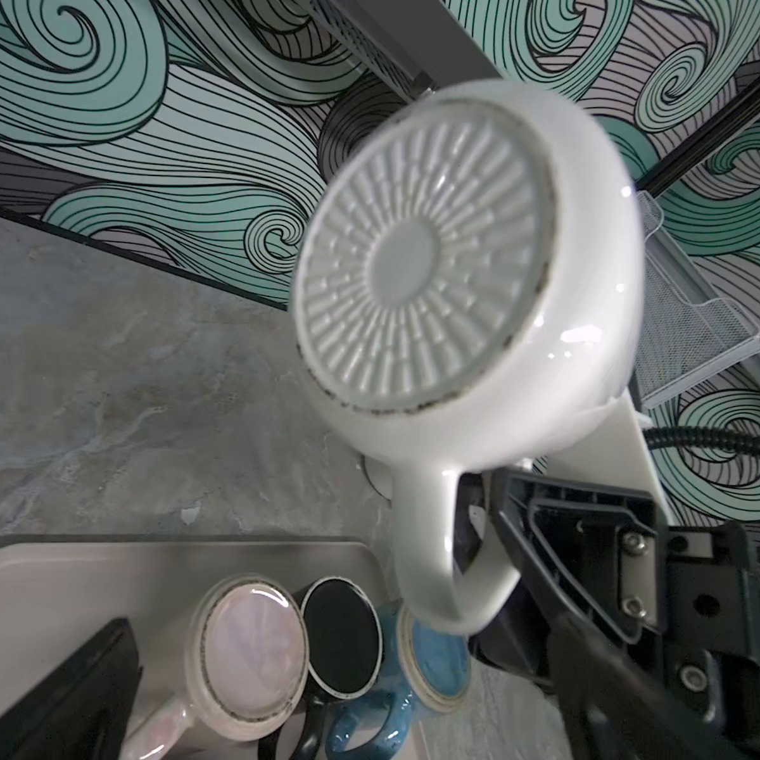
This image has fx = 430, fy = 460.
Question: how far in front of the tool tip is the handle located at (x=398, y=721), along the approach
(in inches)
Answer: 4in ahead.

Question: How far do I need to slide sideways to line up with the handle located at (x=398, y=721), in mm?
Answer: Approximately 42mm to the right.

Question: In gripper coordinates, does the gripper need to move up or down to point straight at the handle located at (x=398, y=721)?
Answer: Shift down.

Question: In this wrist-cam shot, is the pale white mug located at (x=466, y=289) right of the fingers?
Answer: yes

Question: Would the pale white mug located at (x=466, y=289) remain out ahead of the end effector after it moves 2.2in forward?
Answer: no

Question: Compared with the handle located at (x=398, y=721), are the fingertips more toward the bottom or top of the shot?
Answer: The fingertips are closer to the top edge than the handle located at (x=398, y=721).

